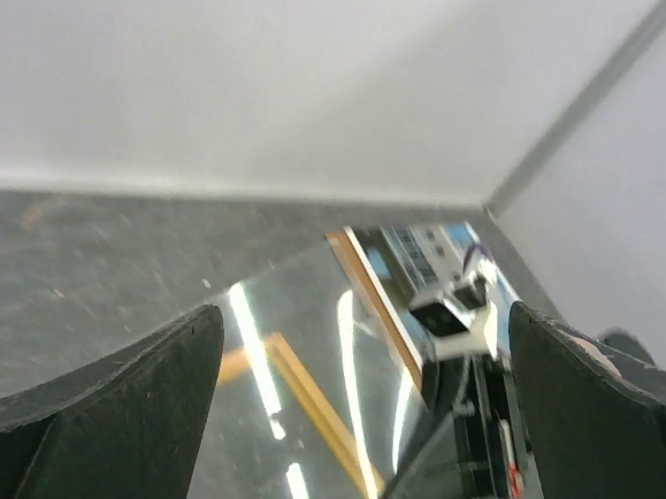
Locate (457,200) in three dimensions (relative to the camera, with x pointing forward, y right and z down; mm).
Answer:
(1006, 256, -100)

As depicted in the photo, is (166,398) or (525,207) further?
(525,207)

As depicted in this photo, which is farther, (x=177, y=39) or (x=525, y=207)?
(x=525, y=207)

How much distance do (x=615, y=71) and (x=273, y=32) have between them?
2.033 ft

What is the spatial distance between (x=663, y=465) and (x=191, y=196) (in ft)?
2.30

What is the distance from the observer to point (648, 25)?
78.9 cm

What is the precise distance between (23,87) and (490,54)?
615mm

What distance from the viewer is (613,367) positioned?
8.9cm

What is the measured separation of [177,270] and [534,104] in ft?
2.20

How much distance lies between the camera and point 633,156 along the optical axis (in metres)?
0.82

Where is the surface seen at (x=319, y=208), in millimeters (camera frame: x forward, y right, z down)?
(814, -21, -66)

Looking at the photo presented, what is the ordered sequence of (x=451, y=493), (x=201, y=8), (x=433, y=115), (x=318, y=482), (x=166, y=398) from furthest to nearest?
1. (x=433, y=115)
2. (x=201, y=8)
3. (x=318, y=482)
4. (x=451, y=493)
5. (x=166, y=398)

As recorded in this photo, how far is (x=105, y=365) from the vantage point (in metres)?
0.10

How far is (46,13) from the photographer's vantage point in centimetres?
50.5

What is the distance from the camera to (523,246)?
3.332ft

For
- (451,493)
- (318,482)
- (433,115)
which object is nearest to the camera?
(451,493)

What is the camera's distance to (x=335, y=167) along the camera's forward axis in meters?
0.81

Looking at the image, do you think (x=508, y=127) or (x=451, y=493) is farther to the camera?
(x=508, y=127)

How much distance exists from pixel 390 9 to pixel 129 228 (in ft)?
1.41

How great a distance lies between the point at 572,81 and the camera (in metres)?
0.86

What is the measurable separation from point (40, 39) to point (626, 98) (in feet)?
2.84

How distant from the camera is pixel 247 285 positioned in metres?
0.65

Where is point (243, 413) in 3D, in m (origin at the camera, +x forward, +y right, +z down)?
(0.536, -0.095, 0.175)
